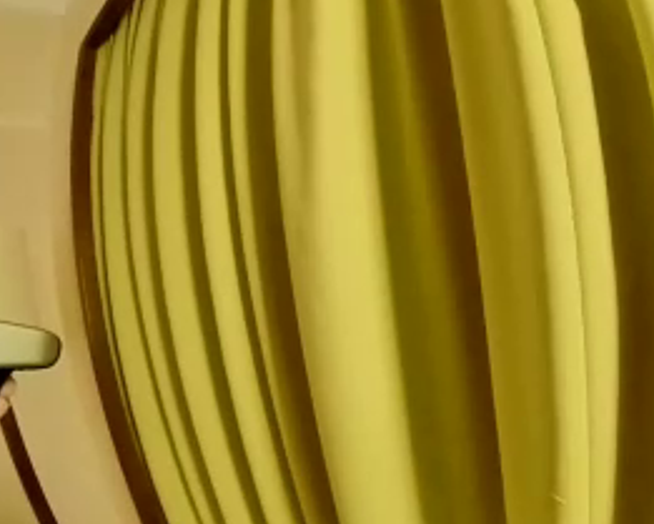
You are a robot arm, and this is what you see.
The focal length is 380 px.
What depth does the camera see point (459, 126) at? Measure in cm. The camera is 50.6 cm from point (459, 126).
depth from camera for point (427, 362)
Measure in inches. Looks like 19.7 in.
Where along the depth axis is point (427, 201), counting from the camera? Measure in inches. The depth is 20.6 in.
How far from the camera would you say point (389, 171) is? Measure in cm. Approximately 55.5 cm.
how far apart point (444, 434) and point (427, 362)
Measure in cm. Close to 11.1 cm.
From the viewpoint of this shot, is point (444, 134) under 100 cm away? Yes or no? Yes.
